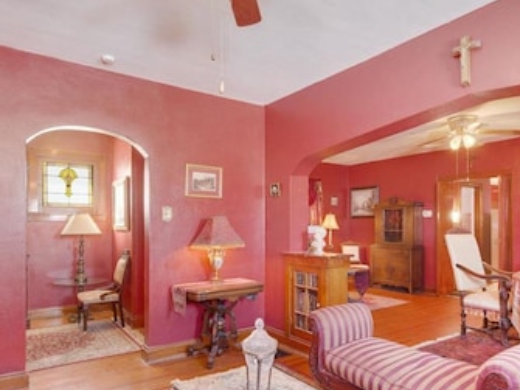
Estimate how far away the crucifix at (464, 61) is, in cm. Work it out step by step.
Edge pixels: (473, 38), (461, 86)
True size ≈ 32.6 cm
Apparent size = √((473 - 461)² + (86 - 38)²) = 49 px
Focal length ≈ 370 px
Depth = focal length · true size / apparent size = 370 · 32.6 / 49 = 246.2 cm
